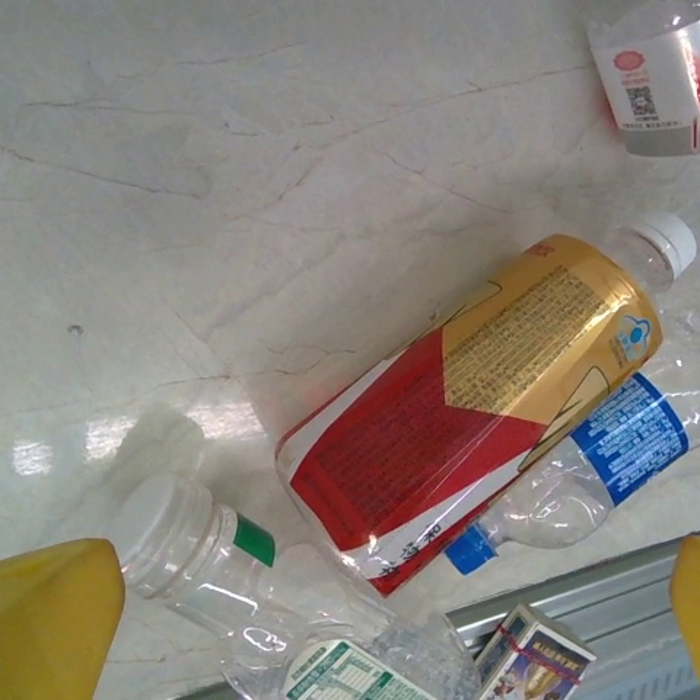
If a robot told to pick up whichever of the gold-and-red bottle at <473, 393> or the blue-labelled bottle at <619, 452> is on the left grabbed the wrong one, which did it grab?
the blue-labelled bottle
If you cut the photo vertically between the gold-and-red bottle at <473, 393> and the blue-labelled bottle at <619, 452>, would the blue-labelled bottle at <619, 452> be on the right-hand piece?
yes
